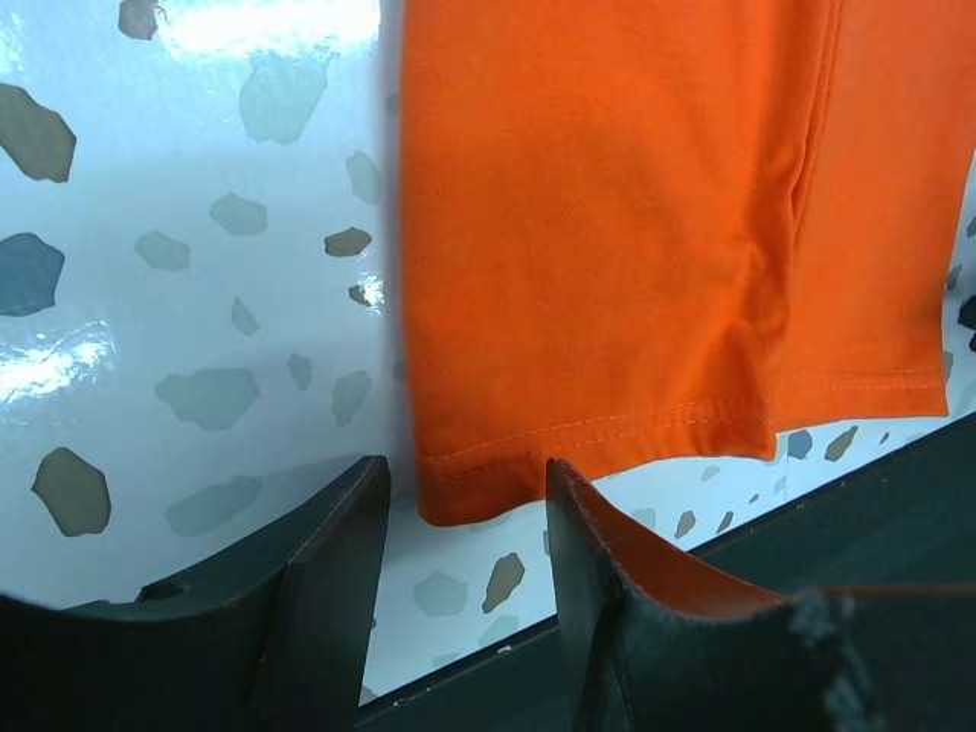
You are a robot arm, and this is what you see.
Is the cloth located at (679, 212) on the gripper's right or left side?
Easy: right.
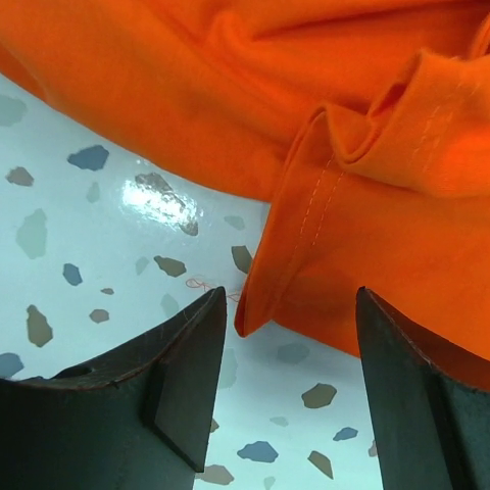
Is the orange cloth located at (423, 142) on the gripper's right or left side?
Easy: right.
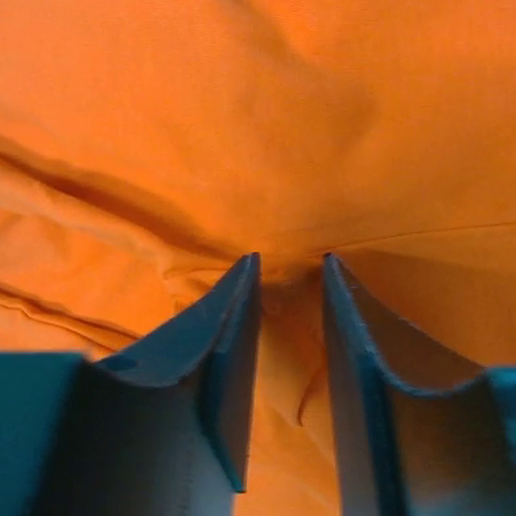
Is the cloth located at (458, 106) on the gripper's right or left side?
Easy: right.
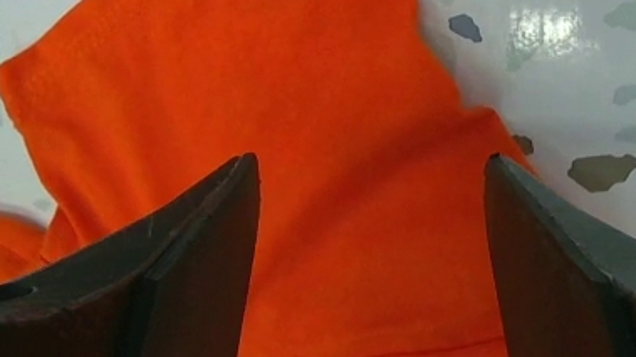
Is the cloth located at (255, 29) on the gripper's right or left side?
Easy: left.
